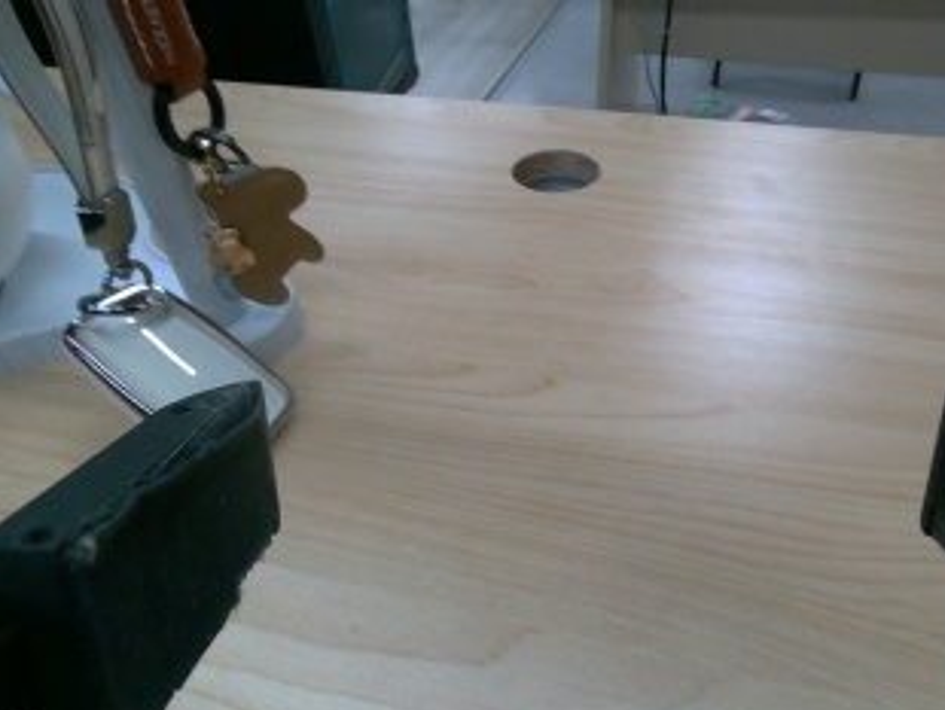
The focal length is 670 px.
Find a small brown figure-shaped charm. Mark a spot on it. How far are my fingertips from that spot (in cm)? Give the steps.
Where the fingertips would meet: at (596, 403), depth ≈ 11.2 cm
Small brown figure-shaped charm: at (251, 199), depth ≈ 23.1 cm
Forward = object depth - fingertip depth = 23.1 - 11.2 = 11.9 cm
Right of the fingertips ≈ -11.1 cm
Down from the fingertips ≈ -6.5 cm
Total distance = sqrt(forward^2 + right^2 + down^2) = sqrt(11.9^2 + (-11.1)^2 + (-6.5)^2) = 17.5 cm
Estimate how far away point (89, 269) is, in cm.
29.1
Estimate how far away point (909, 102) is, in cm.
191.4
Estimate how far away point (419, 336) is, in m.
0.27
